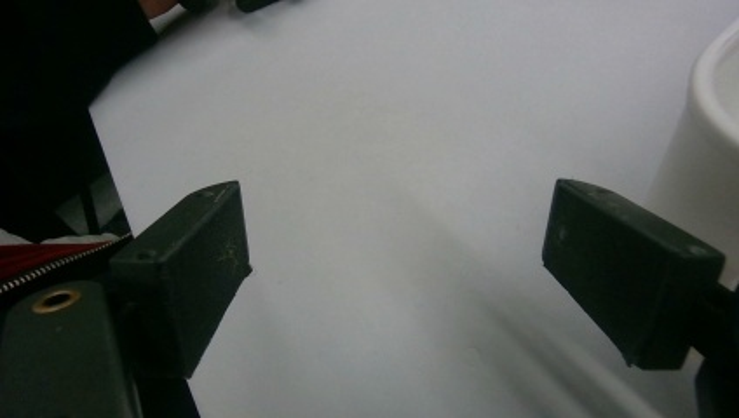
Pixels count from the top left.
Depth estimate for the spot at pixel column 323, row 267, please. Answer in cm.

Roughly 17.8cm

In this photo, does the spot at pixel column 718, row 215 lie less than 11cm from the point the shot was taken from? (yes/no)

Yes

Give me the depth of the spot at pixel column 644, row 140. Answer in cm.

Roughly 16.5cm

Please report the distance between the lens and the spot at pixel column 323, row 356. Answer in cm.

Roughly 15.5cm

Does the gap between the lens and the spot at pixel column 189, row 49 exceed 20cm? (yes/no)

Yes

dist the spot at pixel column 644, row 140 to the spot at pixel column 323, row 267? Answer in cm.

Roughly 15.4cm

